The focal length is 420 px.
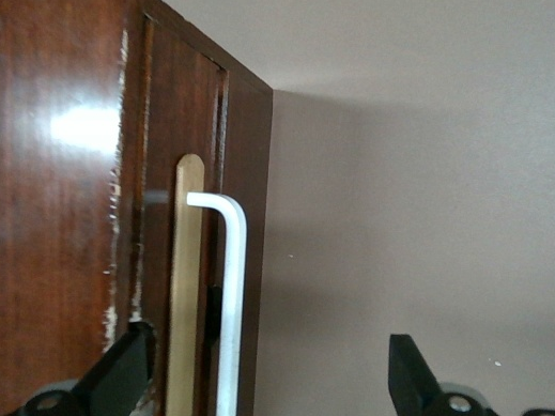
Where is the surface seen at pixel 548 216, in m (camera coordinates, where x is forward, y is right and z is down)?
(0.313, 0.211, 0.007)

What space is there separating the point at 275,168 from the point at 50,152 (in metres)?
0.217

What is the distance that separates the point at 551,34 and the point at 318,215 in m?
0.232

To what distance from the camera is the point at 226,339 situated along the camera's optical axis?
0.222m

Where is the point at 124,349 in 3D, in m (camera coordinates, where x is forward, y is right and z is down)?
(0.137, -0.050, 0.046)

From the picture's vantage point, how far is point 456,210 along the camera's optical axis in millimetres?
332

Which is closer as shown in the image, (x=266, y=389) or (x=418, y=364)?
(x=418, y=364)

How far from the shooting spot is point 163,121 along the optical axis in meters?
0.202

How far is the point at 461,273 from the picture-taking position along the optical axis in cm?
33.3

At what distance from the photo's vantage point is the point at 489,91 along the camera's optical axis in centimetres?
32.1

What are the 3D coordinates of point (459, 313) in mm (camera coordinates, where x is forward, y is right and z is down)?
(335, 149, 87)

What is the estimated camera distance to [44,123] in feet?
0.598

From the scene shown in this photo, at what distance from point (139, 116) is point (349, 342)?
0.269 m

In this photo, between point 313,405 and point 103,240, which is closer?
point 103,240

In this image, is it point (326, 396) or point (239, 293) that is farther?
point (326, 396)

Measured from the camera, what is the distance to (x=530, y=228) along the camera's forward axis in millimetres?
317

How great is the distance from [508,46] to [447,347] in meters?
0.247

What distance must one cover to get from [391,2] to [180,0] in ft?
0.649

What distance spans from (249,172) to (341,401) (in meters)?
0.218

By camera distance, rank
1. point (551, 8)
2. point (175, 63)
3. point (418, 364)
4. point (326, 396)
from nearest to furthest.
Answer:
point (418, 364)
point (175, 63)
point (551, 8)
point (326, 396)

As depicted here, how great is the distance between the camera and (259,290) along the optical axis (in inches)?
14.86

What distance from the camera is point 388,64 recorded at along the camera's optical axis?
13.48 inches

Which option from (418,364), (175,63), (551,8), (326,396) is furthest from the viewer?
(326,396)
